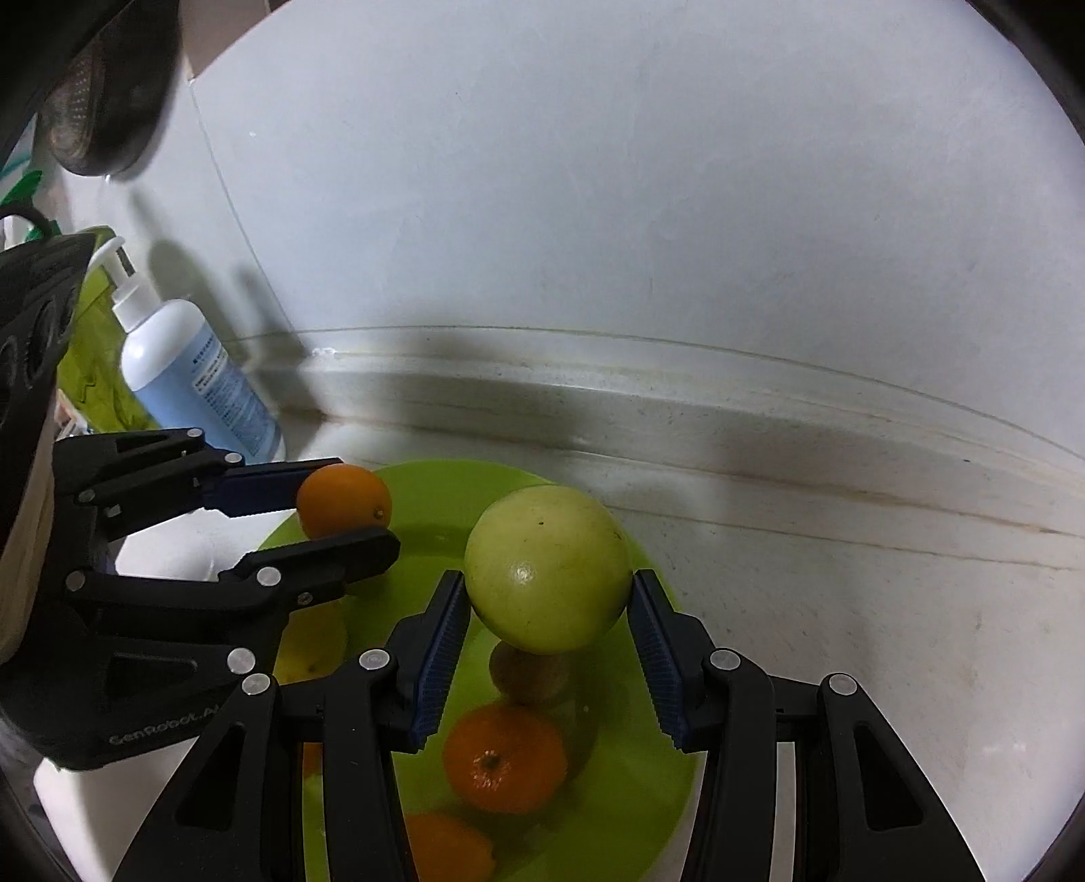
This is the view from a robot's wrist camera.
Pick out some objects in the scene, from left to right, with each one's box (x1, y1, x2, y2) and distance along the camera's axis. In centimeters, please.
- green plate: [303, 461, 694, 882], 10.7 cm
- brown round fruit: [489, 641, 571, 705], 12.3 cm

